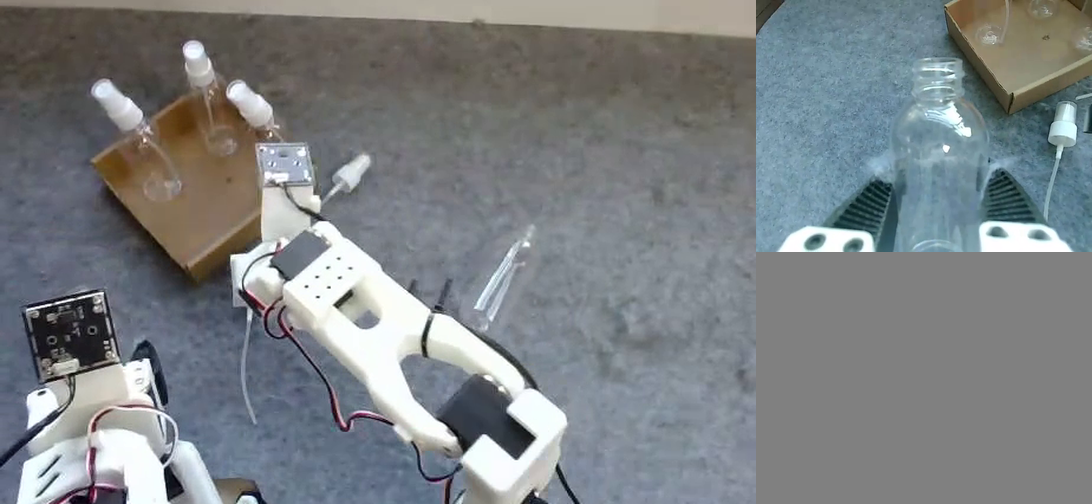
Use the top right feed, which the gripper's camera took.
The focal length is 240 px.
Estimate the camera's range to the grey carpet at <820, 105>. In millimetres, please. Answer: The range from the camera to the grey carpet at <820, 105> is 308 millimetres.
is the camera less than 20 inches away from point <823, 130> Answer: yes
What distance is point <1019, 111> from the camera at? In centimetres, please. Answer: The camera sees point <1019, 111> at a depth of 24.6 centimetres.
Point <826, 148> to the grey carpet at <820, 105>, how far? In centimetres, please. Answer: The actual distance between point <826, 148> and the grey carpet at <820, 105> is close to 6.2 centimetres.
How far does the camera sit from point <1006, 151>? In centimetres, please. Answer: In camera coordinates, point <1006, 151> has a depth of 23.2 centimetres.
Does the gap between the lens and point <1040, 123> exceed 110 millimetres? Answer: yes
